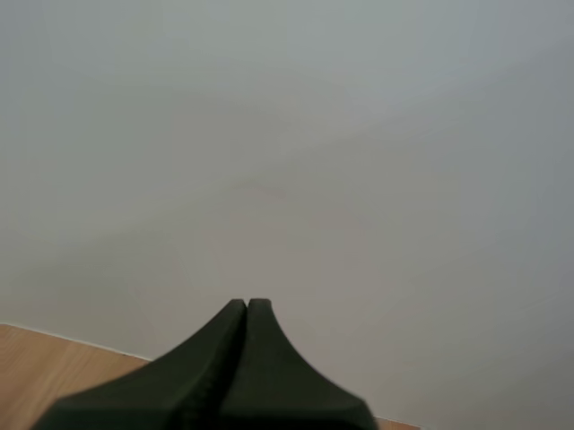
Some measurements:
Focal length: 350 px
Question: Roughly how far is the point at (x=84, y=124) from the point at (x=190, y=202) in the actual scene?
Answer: 104 millimeters

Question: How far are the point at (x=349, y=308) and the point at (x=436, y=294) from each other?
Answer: 82 millimeters

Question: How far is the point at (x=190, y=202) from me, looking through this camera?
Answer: 303 millimeters

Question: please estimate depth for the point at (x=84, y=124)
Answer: 280 millimeters

